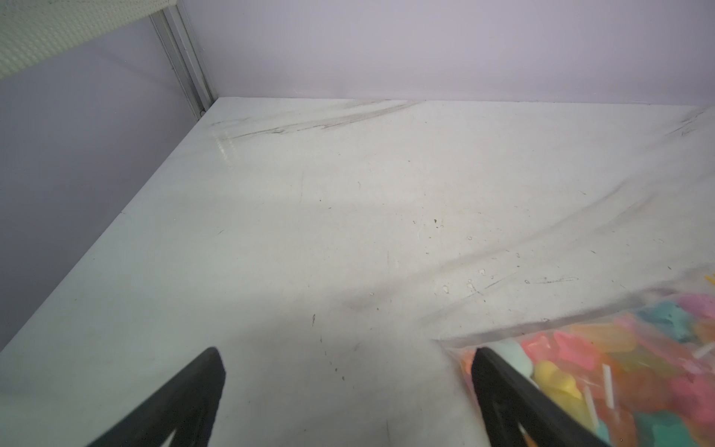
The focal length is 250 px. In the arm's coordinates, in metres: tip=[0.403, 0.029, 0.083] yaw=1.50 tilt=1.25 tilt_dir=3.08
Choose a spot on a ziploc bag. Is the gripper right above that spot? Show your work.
Ziploc bag: pixel (624, 367)
Spot straight below the gripper: (356, 401)
Gap right in the image ≈ 0.144 m
Gap up in the image ≈ 0.011 m
Image right, in the arm's axes = (cos(yaw), sin(yaw)) = (cos(1.50), sin(1.50)) = (0.071, 0.997)
Image up, in the arm's axes = (-sin(yaw), cos(yaw)) = (-0.997, 0.071)
Move = gap right × image right + gap up × image up = 0.144 × (0.071, 0.997) + 0.011 × (-0.997, 0.071) = (-0.001, 0.144) m
Goal = tip + move = (0.403, 0.029) + (-0.001, 0.144) = (0.402, 0.173) m
Distance to move = √((-0.001)² + 0.144²) = 0.144 m
Lined up (within 0.02 m)? 0.144 ≥ 0.02, so no
